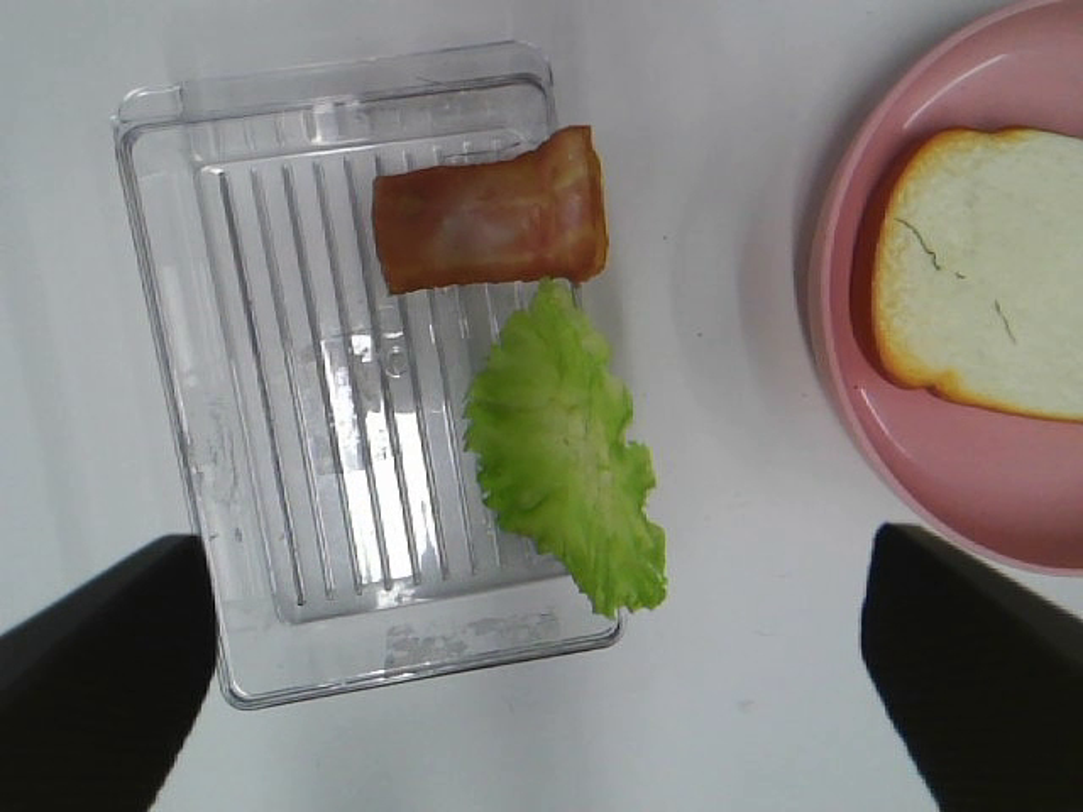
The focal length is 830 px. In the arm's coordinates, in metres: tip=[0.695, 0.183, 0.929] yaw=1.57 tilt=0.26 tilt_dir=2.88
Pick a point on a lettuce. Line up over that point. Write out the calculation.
Lettuce: at (559, 447)
Going straight down, the gripper lands at: (492, 395)
Offset right in the image ≈ 0.024 m
Offset up in the image ≈ -0.017 m
Image right, in the arm's axes = (cos(yaw), sin(yaw)) = (cos(1.57), sin(1.57)) = (0.001, 1.000)
Image up, in the arm's axes = (-sin(yaw), cos(yaw)) = (-1.000, 0.001)
Move = offset right * image right + offset up * image up = 0.024 * (0.001, 1.000) + (-0.017) * (-1.000, 0.001) = (0.017, 0.024) m
Goal = tip + move = (0.695, 0.183) + (0.017, 0.024) = (0.712, 0.207) m
Length of the move = sqrt(0.017^2 + 0.024^2) = 0.029 m
Lined up already (within 0.02 m)? 0.029 >= 0.02, so no
